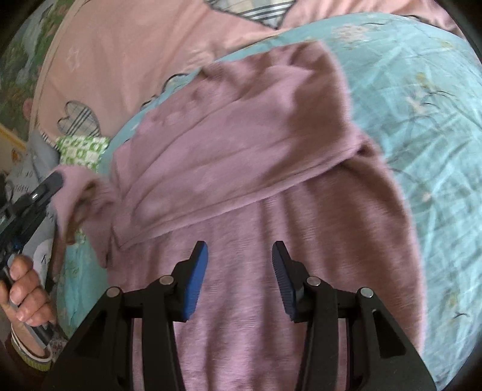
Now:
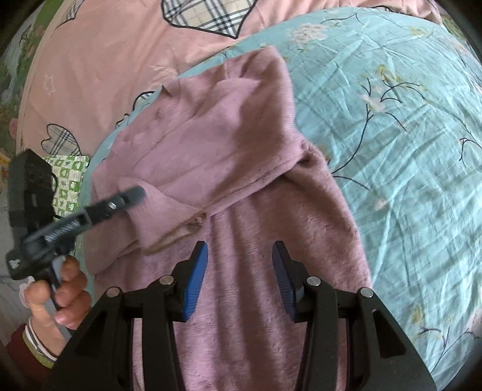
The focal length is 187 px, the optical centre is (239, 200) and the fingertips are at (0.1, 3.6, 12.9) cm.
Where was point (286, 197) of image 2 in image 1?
[346, 184]
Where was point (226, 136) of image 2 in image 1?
[279, 120]
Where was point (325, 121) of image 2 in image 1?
[375, 117]
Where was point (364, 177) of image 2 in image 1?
[414, 170]
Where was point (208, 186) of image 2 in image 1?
[259, 168]
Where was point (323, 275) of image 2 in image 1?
[384, 259]
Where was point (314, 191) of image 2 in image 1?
[374, 179]
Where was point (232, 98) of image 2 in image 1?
[285, 84]
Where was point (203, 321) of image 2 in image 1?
[246, 314]
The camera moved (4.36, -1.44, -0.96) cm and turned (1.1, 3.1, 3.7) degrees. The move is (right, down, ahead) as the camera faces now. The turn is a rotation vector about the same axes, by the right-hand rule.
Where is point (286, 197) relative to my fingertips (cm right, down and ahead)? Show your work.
In image 1: (346, 184)
Lens distortion: too large to triangulate
Depth by eye ≈ 16.1 cm
Right of the camera ≈ 4.2 cm
Down from the camera ≈ -0.2 cm
From the fingertips = (right, down, depth) − fingertips = (4.2, -0.2, 16.1) − (0.1, 3.6, 12.9) = (4.1, -3.8, 3.2) cm
If I closed now, would that point be between the fingertips? no
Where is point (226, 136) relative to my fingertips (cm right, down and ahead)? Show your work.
In image 1: (279, 120)
Lens distortion: too large to triangulate
Depth by eye ≈ 20.7 cm
Right of the camera ≈ -1.5 cm
Down from the camera ≈ -7.4 cm
From the fingertips = (right, down, depth) − fingertips = (-1.5, -7.4, 20.7) − (0.1, 3.6, 12.9) = (-1.6, -11.0, 7.8) cm
If I closed now, would that point be between the fingertips? no
